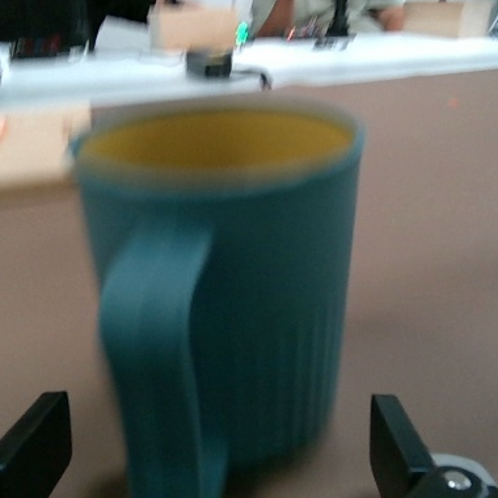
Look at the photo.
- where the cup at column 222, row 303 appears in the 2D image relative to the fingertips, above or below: above
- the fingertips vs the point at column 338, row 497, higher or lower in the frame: higher
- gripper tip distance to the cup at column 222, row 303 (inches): 2.3
